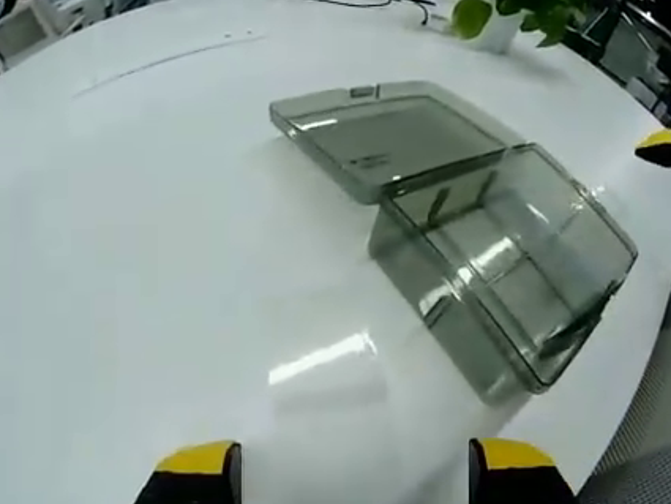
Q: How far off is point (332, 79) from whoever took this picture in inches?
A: 12.7
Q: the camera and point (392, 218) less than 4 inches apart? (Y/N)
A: N
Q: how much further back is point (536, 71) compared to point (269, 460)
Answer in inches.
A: 16.8
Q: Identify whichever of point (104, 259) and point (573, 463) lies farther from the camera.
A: point (104, 259)
